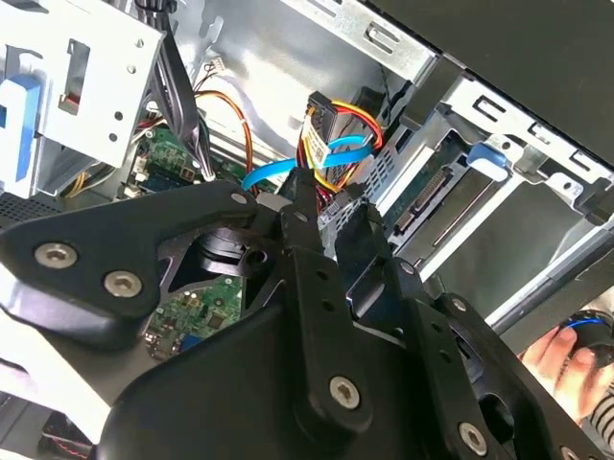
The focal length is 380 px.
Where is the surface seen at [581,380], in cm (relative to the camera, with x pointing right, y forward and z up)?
(27.5, 37.4, -15.2)

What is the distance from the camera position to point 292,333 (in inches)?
2.97

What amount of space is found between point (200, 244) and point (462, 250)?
0.23 m

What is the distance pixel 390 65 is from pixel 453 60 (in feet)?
0.07

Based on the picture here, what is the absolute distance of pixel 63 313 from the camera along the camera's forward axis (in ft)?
0.20

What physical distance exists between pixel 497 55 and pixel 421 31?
26 mm

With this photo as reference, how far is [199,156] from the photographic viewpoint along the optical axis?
0.25m

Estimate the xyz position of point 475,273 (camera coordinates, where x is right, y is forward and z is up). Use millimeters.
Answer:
(116, 258, -31)

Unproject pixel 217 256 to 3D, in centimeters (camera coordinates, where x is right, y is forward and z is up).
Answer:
(-2.5, 10.8, -0.8)

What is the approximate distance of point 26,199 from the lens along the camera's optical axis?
30.8 centimetres

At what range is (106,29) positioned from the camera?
13.5 centimetres

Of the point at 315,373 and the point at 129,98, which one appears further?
the point at 129,98

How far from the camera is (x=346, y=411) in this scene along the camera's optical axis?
0.197 feet

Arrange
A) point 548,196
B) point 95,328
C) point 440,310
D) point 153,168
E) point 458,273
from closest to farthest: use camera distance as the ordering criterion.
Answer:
point 95,328
point 440,310
point 548,196
point 458,273
point 153,168

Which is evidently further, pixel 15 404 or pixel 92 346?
pixel 15 404

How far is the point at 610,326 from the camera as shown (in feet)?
1.30

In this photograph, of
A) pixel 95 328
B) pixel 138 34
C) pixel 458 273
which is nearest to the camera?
pixel 95 328

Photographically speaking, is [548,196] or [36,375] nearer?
[36,375]

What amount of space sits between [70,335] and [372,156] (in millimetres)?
201

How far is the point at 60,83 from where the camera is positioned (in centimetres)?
14.5

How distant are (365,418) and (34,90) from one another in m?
0.16

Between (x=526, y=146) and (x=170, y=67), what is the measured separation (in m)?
0.16

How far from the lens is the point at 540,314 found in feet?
0.61
